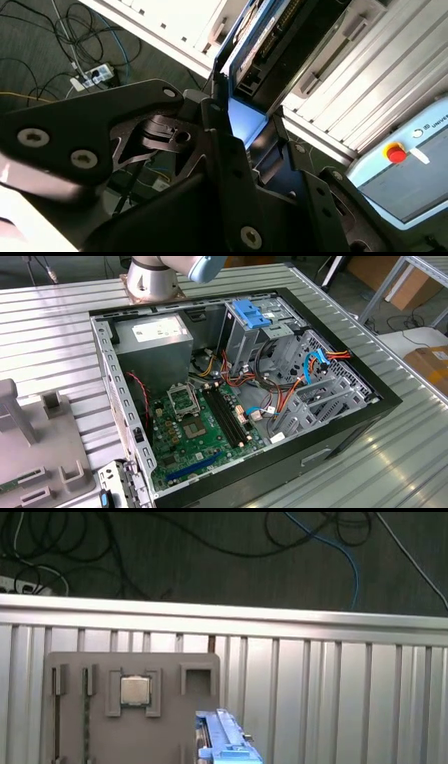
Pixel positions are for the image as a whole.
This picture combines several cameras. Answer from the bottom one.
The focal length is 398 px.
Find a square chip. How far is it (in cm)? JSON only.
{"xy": [135, 692], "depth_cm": 46.1}
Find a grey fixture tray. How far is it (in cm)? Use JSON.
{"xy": [131, 756], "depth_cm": 47.3}
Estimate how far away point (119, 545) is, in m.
1.291
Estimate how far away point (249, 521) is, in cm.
130.4
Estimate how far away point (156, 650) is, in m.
0.482
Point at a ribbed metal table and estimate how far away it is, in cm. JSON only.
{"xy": [381, 731], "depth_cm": 49.6}
